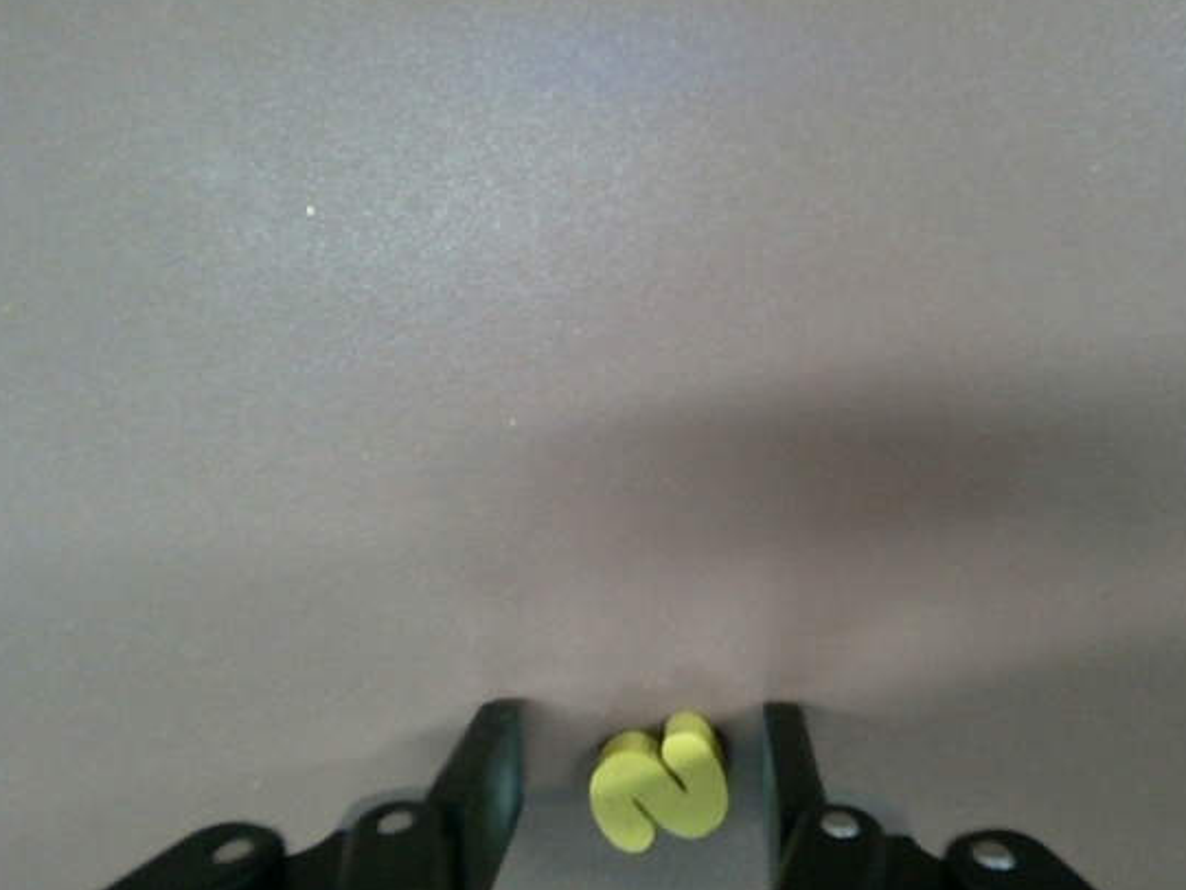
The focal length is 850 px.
**The yellow letter width?**
1.7 cm

**From this vantage point, how far off is the yellow letter?
a: 14.8 cm b: 31.0 cm**
a

**What is the maximum extent of the yellow letter?
a: 2.4 cm b: 1.4 cm**
a

